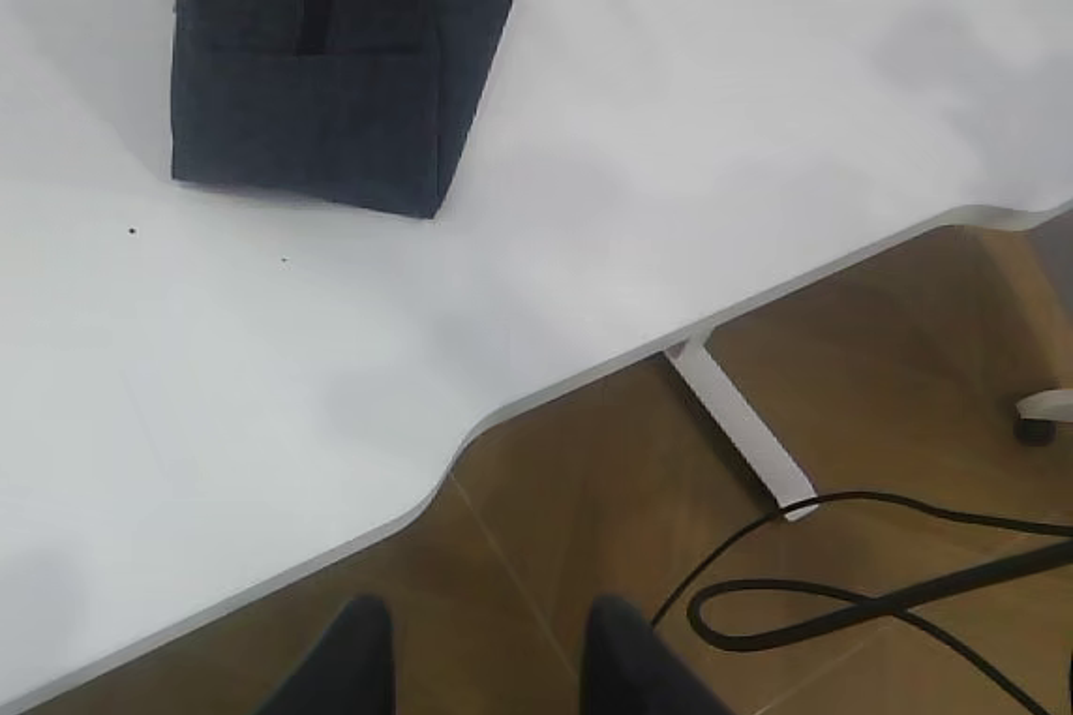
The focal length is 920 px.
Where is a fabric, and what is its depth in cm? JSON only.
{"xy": [342, 102], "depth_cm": 36.3}
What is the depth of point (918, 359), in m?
1.33
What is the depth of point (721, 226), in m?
0.47
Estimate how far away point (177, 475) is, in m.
0.36
